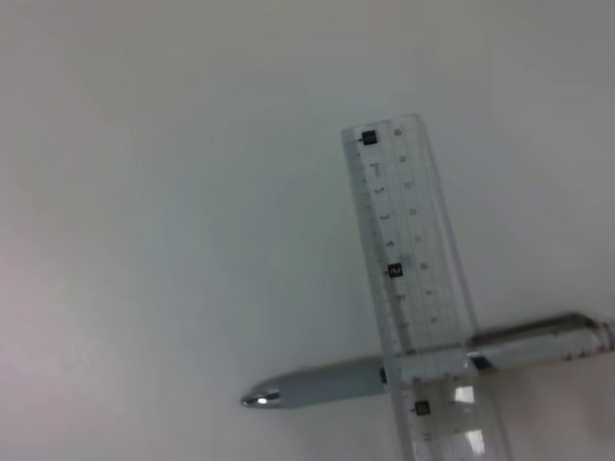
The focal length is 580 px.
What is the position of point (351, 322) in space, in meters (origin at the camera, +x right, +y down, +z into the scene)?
(0.014, 0.035, 0.224)

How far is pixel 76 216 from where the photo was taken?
0.738ft

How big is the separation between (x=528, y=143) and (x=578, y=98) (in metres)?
0.024

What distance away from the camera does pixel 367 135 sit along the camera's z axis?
21.8cm

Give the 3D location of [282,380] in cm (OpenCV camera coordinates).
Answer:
(-1.2, 5.8, 22.5)

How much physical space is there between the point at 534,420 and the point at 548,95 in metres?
0.122

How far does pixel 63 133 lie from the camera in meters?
0.222

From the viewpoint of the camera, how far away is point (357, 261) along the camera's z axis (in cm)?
22.2

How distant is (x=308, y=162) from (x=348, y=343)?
0.233ft

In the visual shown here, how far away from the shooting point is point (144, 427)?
0.231 m

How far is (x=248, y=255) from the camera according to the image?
0.733 feet

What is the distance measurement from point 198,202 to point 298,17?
0.078 meters

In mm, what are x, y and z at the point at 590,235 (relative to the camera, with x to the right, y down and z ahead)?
(102, 1, 218)

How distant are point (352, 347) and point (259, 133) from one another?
0.089 meters

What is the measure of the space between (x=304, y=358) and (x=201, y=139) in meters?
0.093

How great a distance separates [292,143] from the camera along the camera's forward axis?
21.9cm

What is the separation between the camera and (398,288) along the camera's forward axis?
22.1cm

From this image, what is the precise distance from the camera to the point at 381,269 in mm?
221
